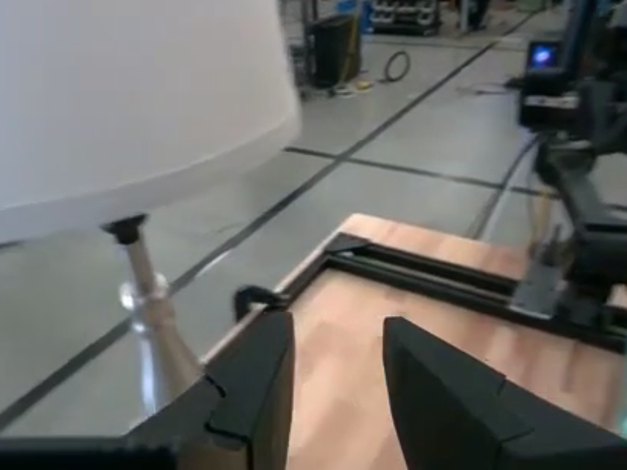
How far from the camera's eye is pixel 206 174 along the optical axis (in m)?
0.23

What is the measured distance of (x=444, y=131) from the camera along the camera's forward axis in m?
3.58

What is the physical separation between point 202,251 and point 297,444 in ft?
6.37

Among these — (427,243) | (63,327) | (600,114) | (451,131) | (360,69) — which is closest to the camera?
(600,114)

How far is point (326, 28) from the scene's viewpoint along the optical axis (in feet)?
13.96

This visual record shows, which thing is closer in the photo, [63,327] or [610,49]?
[610,49]

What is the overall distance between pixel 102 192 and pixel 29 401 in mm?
1773

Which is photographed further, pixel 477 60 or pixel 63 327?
pixel 477 60

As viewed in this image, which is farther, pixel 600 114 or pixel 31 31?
pixel 600 114

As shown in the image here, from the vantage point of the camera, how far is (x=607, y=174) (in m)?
2.87

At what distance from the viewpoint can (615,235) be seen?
0.59m

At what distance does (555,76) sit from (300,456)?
46.2cm

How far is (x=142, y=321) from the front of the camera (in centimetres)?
36.5

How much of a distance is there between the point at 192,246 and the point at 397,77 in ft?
10.05

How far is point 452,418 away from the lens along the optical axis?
0.233 ft

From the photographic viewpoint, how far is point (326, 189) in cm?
289.0

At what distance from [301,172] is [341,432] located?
262.8 cm

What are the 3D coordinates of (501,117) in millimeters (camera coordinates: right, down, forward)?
(1373, -859, 3719)

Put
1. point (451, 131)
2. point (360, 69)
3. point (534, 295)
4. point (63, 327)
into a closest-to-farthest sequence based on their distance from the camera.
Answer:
point (534, 295), point (63, 327), point (451, 131), point (360, 69)

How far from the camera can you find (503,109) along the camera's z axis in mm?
3886

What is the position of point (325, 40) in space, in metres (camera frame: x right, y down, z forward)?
(0.092, -1.656, 4.295)

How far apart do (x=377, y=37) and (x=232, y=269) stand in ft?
14.82

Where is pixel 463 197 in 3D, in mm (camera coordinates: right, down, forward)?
(800, -200, 2711)
